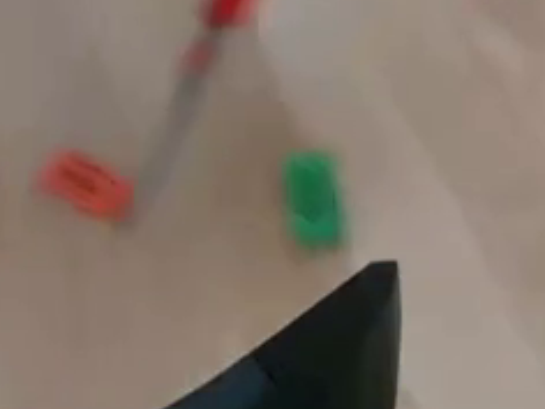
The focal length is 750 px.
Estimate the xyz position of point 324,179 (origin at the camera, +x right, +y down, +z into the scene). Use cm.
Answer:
(2.3, -1.1, 31.8)

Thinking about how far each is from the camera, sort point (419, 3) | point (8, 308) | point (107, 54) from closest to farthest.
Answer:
point (8, 308) < point (419, 3) < point (107, 54)

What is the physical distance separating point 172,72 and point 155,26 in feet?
0.116

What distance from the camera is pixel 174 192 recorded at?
34.5cm

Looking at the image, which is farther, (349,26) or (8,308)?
(349,26)

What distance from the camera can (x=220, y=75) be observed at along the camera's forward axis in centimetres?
37.4

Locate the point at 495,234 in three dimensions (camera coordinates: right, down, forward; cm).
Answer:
(8.8, 1.2, 28.8)

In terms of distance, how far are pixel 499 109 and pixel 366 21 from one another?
0.087 m

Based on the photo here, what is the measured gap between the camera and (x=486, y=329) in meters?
0.270

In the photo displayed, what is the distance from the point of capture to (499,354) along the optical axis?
10.41 inches

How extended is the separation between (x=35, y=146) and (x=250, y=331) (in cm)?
15.1

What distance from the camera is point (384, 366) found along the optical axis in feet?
0.296

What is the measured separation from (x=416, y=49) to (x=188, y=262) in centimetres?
14.1

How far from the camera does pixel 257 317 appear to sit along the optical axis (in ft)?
0.993

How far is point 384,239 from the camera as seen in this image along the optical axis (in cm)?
30.2

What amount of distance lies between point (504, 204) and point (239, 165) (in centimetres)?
11.9

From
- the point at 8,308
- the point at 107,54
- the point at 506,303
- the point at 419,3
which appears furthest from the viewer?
the point at 107,54

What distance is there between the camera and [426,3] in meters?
0.361

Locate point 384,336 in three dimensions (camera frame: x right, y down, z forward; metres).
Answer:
(0.013, 0.015, 0.088)

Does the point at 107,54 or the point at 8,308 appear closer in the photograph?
the point at 8,308

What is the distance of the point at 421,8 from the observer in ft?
1.182

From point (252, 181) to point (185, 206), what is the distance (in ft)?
0.099

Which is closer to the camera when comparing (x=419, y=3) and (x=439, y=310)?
(x=439, y=310)
